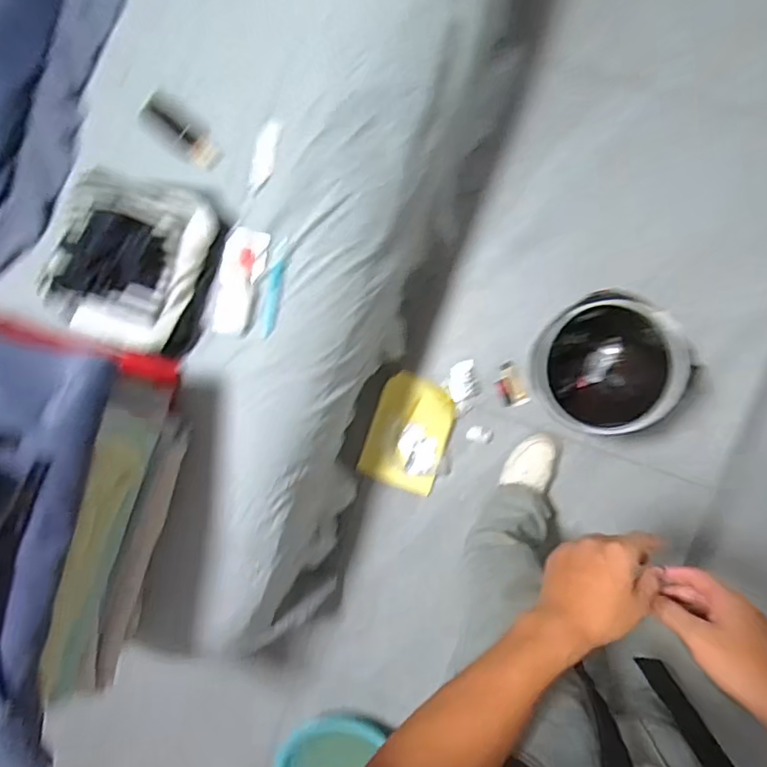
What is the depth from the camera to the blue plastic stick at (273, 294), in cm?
82.9
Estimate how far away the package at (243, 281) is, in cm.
81.8
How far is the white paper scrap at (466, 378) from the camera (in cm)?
124.6
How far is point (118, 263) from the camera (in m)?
0.743
